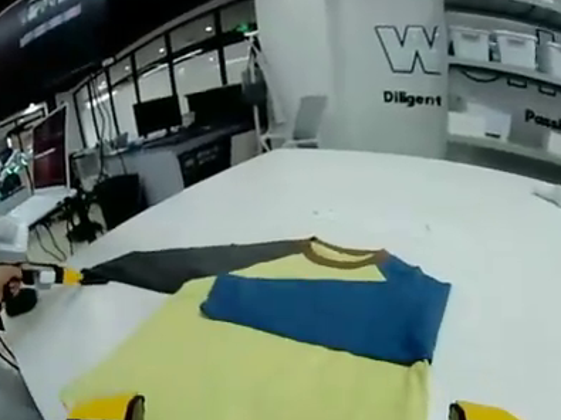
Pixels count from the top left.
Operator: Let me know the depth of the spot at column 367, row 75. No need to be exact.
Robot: 247 cm
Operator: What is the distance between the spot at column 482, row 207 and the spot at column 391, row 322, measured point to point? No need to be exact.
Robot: 46 cm
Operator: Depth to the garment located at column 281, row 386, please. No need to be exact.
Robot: 25 cm
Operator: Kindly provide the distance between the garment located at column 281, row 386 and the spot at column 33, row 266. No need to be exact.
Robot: 44 cm
